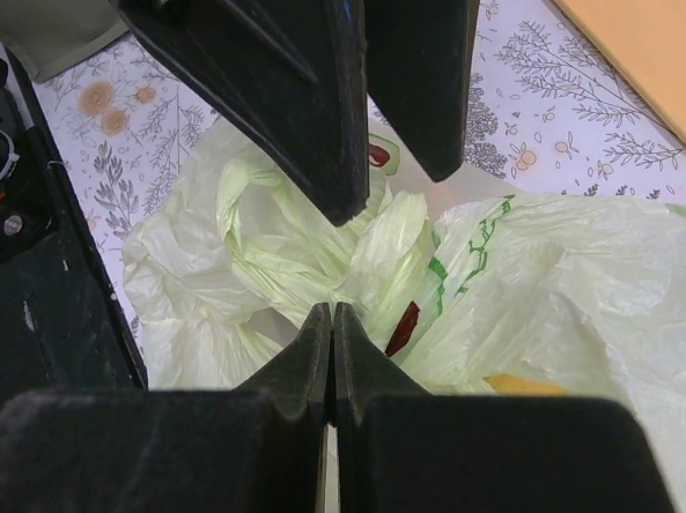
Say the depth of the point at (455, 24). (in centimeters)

Roughly 15.4 cm

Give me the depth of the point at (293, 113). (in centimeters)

Roughly 11.3 cm

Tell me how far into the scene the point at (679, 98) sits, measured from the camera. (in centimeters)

Roughly 31.4 cm

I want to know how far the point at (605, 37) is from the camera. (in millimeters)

Roughly 338 mm

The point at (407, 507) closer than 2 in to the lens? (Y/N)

Y

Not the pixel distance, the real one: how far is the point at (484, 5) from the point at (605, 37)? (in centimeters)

Roughly 9.8 cm

